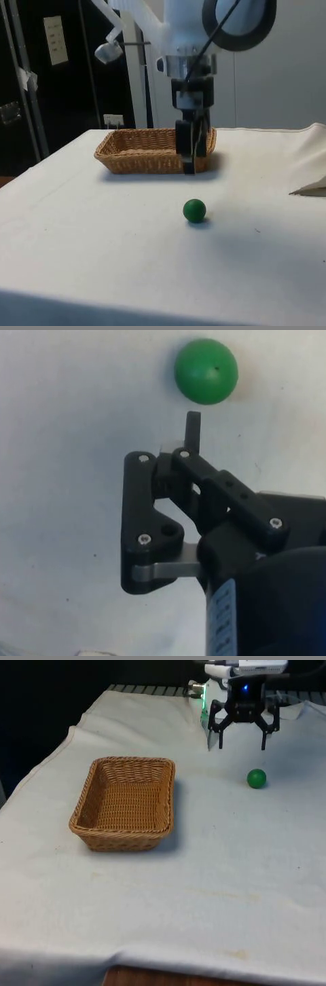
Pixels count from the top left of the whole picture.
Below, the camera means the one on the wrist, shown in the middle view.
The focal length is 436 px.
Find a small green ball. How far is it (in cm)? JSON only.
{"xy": [206, 370], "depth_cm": 28.2}
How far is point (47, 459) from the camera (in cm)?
37.6
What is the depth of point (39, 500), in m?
0.406
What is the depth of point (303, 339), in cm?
30.7
